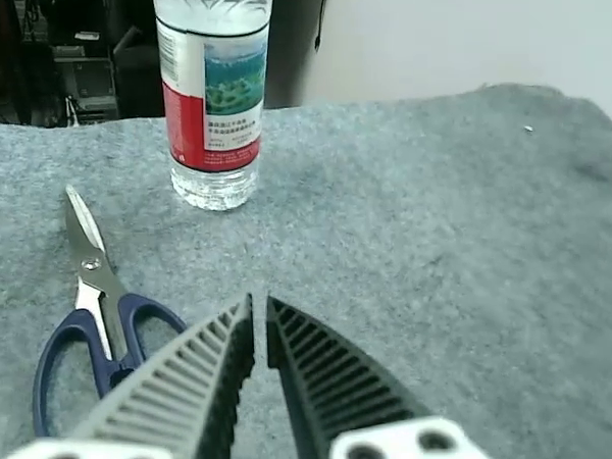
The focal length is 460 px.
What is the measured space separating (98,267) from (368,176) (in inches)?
6.27

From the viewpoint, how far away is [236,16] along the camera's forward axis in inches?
7.05

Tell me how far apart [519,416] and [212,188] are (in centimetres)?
17.1

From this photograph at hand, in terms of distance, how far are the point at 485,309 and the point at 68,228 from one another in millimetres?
203

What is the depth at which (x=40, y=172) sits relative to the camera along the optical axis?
0.751 feet

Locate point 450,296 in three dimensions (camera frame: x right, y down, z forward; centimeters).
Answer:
(7.2, 3.3, 23.6)

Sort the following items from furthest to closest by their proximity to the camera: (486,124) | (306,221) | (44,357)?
(486,124) > (306,221) > (44,357)

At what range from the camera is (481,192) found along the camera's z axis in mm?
295

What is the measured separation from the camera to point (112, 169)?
240mm

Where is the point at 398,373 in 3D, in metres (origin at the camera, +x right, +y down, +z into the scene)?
(0.039, 0.062, 0.202)

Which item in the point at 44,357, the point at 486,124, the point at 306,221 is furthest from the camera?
the point at 486,124

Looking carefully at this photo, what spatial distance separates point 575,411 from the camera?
0.684 ft

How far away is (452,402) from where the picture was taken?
0.199 meters

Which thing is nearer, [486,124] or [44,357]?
[44,357]

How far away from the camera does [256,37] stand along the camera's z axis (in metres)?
0.190

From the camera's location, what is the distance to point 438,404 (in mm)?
197

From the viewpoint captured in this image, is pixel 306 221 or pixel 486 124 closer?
pixel 306 221

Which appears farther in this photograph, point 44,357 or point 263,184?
point 263,184

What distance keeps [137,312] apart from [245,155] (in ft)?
0.289

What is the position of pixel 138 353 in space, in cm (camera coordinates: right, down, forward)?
(-6.4, 4.8, 17.8)

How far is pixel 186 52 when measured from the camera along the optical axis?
0.187 meters

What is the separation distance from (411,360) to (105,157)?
184mm

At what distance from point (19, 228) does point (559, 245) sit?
287 millimetres
